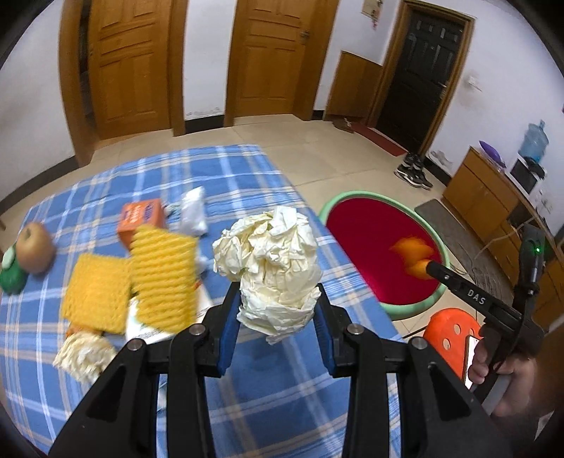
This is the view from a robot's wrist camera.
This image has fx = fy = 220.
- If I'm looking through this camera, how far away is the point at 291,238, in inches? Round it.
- Approximately 4 in.
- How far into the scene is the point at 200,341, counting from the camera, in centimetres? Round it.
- Approximately 7 cm.
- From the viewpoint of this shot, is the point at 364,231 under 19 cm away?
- No.
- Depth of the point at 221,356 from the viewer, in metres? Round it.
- Approximately 0.06 m.
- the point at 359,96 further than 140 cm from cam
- Yes.
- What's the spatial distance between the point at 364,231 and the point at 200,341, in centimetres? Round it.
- Approximately 44 cm.
